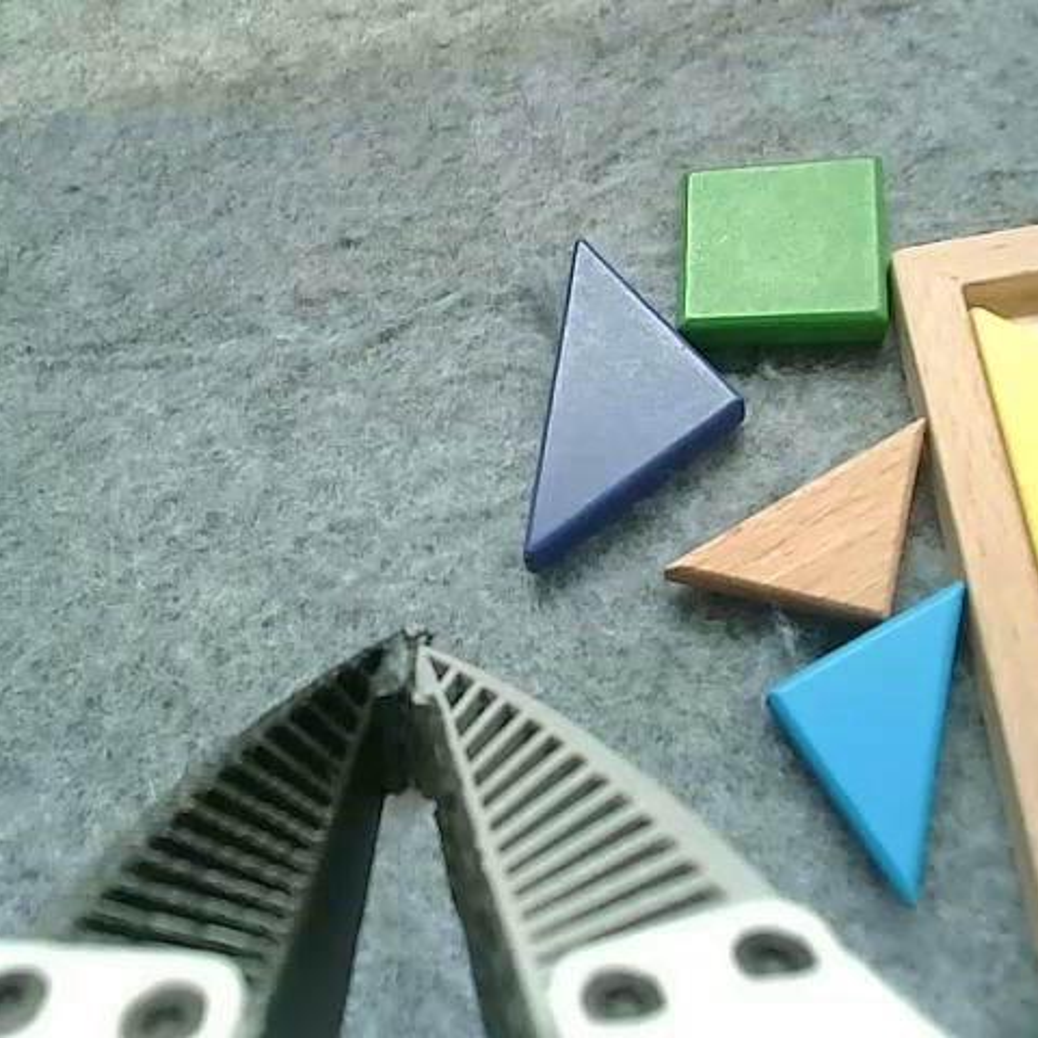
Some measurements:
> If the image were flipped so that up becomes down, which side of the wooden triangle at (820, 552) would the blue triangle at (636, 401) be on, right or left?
left
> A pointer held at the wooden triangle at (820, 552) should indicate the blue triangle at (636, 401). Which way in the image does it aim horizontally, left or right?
left
